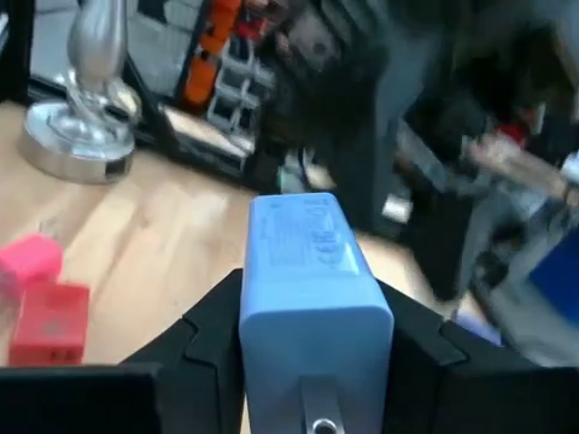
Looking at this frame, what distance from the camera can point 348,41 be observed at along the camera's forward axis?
6.44 inches

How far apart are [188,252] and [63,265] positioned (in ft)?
0.396

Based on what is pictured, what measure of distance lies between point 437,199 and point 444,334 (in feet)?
0.450

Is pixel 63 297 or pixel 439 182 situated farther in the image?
pixel 63 297

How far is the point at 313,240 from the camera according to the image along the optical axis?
0.297ft

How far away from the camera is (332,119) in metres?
0.162

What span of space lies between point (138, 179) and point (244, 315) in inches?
17.03

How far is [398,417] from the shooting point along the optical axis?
0.074 meters

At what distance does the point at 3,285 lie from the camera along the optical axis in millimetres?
266

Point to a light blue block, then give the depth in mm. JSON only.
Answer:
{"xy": [310, 271], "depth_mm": 79}

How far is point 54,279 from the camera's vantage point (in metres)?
0.284

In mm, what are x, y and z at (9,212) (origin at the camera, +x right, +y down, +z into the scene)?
(-255, -4, 334)

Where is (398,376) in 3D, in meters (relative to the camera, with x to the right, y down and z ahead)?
(0.020, 0.030, 0.074)

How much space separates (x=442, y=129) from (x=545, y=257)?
10.652ft

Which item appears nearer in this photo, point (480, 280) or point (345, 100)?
point (345, 100)

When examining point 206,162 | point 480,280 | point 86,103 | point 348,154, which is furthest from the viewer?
point 480,280

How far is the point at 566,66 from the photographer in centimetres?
18.3

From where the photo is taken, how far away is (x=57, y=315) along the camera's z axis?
0.822 ft
